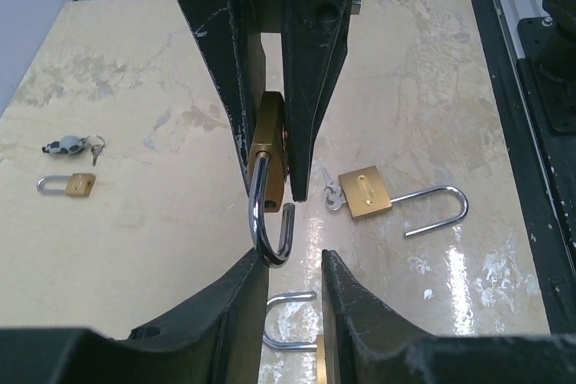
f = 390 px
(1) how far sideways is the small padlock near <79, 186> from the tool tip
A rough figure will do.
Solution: 28 cm to the left
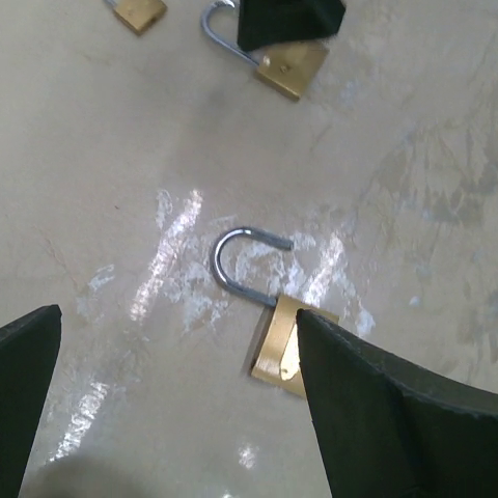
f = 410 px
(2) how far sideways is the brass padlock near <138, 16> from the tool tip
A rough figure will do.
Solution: 4 cm to the left
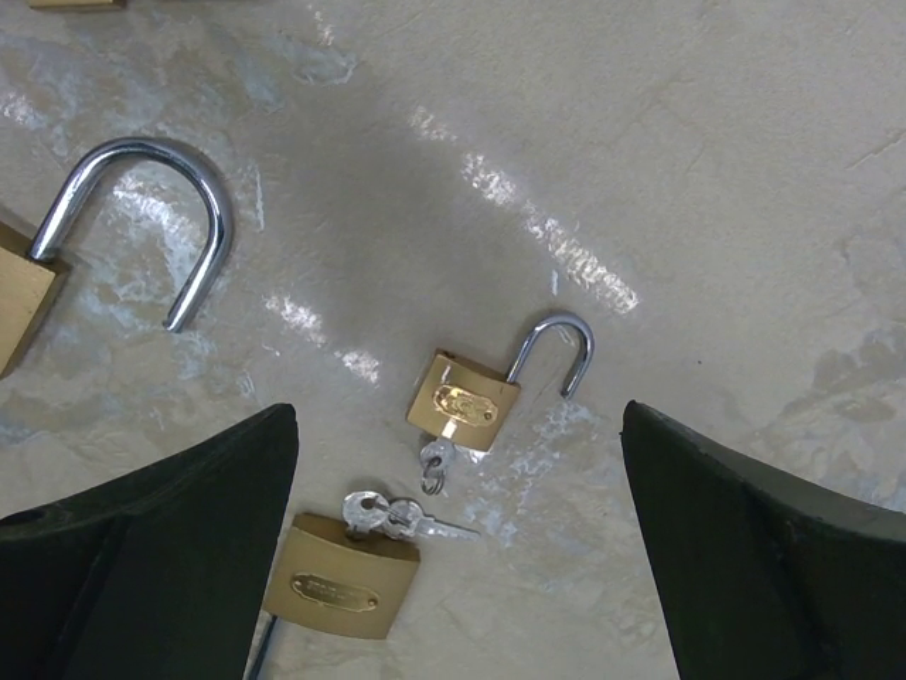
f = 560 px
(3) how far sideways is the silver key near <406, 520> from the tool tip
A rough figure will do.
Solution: 2 cm to the left
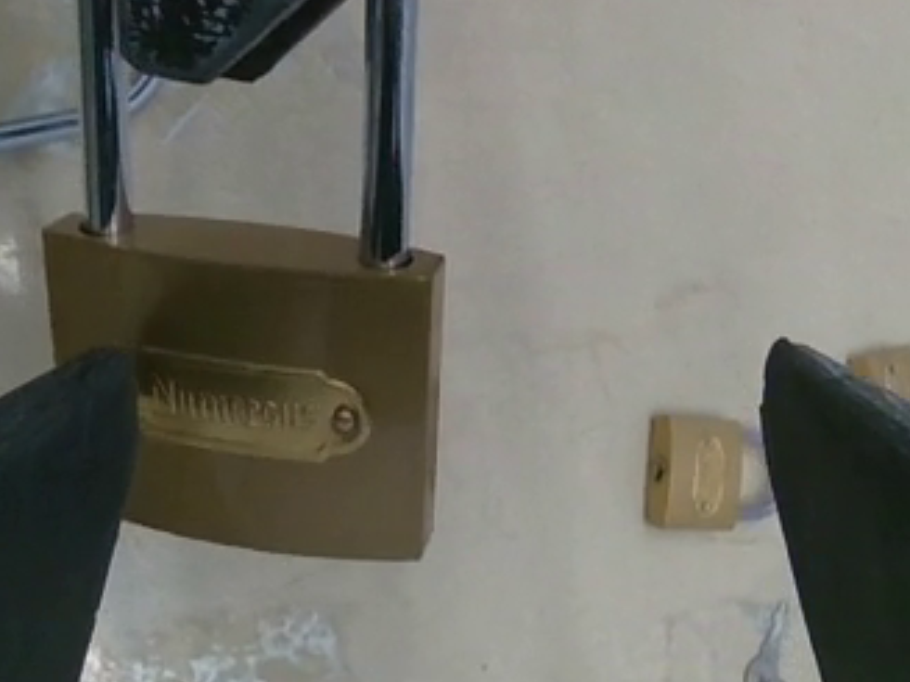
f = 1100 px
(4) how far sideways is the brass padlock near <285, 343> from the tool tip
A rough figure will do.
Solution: 2 cm to the left
